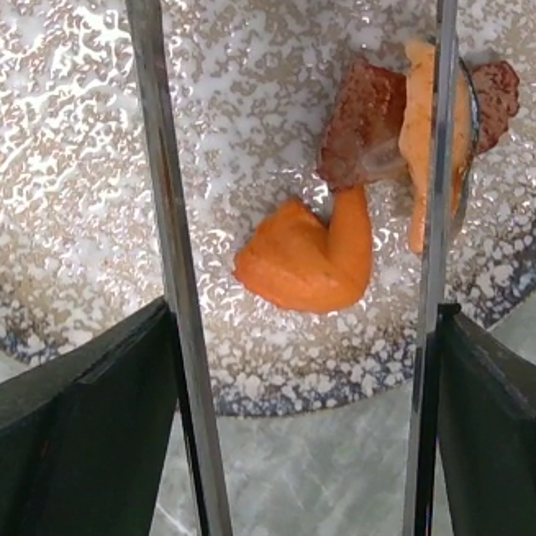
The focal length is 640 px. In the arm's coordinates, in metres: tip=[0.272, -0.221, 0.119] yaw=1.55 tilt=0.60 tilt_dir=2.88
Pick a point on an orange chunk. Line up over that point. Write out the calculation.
Orange chunk: pixel (310, 259)
Spot straight below the gripper: (277, 214)
Error right in the picture ≈ 0.010 m
Error up in the picture ≈ -0.015 m
Picture right, in the arm's axes = (cos(yaw), sin(yaw)) = (cos(1.55), sin(1.55)) = (0.021, 1.000)
Picture up, in the arm's axes = (-sin(yaw), cos(yaw)) = (-1.000, 0.021)
Move = error right · picture right + error up · picture up = 0.010 · (0.021, 1.000) + (-0.015) · (-1.000, 0.021) = (0.015, 0.010) m
Goal = tip + move = (0.272, -0.221) + (0.015, 0.010) = (0.287, -0.211) m
Length of the move = √(0.015² + 0.010²) = 0.018 m
Lined up before moving (within 0.02 m)? 0.018 < 0.02, so yes
